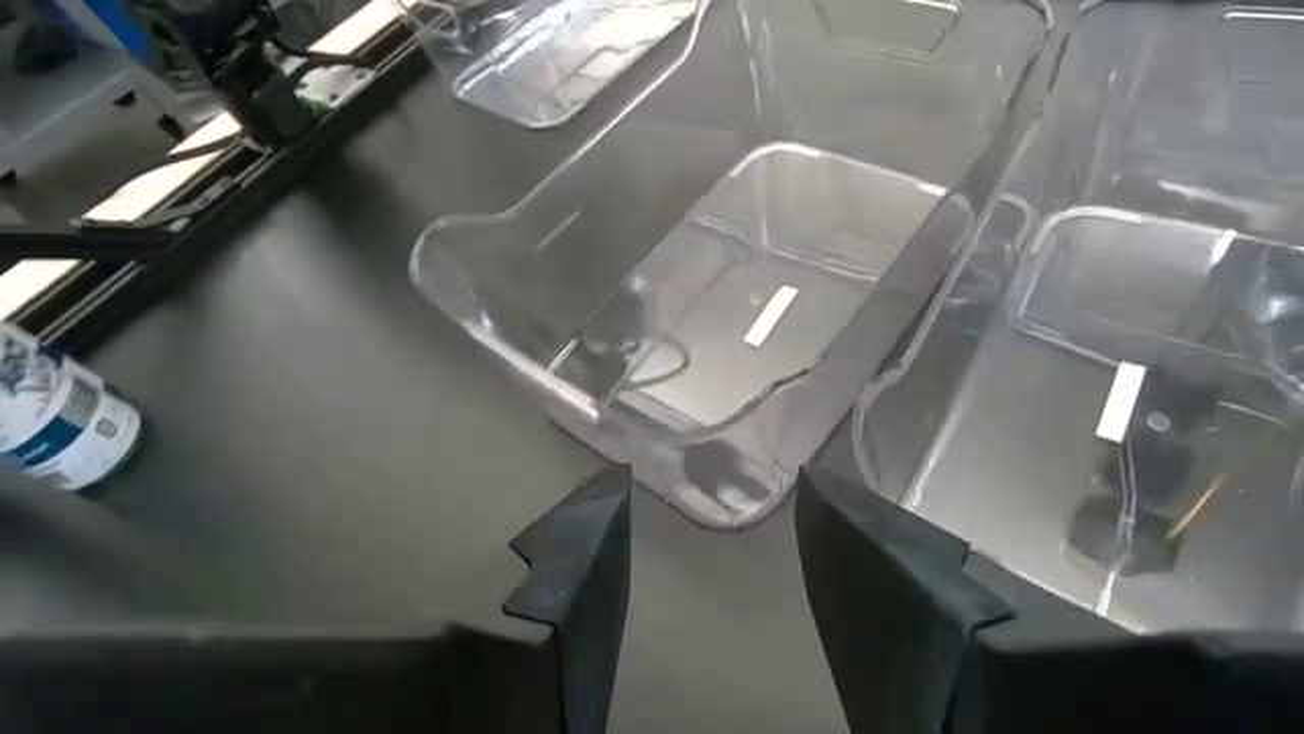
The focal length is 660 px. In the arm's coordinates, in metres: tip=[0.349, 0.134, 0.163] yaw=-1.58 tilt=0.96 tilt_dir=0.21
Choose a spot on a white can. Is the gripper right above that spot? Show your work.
White can: pixel (70, 427)
Going straight down, the gripper lands at: (817, 657)
Error right in the picture ≈ -0.390 m
Error up in the picture ≈ 0.125 m
Picture right, in the arm's axes = (cos(yaw), sin(yaw)) = (cos(-1.58), sin(-1.58)) = (-0.009, -1.000)
Picture up, in the arm's axes = (-sin(yaw), cos(yaw)) = (1.000, -0.009)
Move = error right × picture right + error up × picture up = -0.390 × (-0.009, -1.000) + 0.125 × (1.000, -0.009) = (0.129, 0.389) m
Goal = tip + move = (0.349, 0.134) + (0.129, 0.389) = (0.478, 0.523) m
Distance to move = √(0.129² + 0.389²) = 0.410 m
Lined up (within 0.02 m)? 0.410 ≥ 0.02, so no
